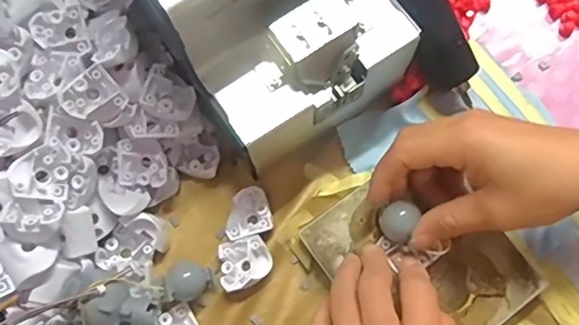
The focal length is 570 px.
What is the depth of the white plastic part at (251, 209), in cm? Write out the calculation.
Edges: (225, 230), (272, 217)
Physical span ≈ 3.2 cm
Span in the image = √((272 − 225)² + (230 − 217)²) = 49 px
Depth = focal length × physical span ÷ span in the image = 570 × 3.2 ÷ 49 = 37.2 cm
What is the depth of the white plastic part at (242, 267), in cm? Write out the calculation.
Edges: (220, 269), (271, 256)
Physical span ≈ 3.4 cm
Span in the image = √((271 − 220)² + (269 − 256)²) = 53 px
Depth = focal length × physical span ÷ span in the image = 570 × 3.4 ÷ 53 = 36.6 cm
